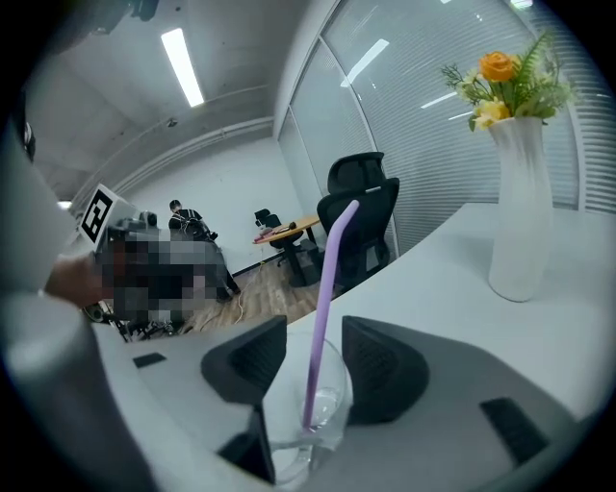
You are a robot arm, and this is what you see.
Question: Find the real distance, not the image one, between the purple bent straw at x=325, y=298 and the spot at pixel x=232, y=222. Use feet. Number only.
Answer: 10.5

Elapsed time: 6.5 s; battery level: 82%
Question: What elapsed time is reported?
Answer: The reported elapsed time is 6.5 s.

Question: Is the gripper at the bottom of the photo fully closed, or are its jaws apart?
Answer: Its jaws are apart

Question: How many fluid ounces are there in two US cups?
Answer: 16 fluid ounces

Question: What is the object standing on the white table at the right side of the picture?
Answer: A white vase with flowers

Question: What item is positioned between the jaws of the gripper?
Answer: A clear cup

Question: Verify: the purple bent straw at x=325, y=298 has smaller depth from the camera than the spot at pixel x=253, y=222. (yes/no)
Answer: yes

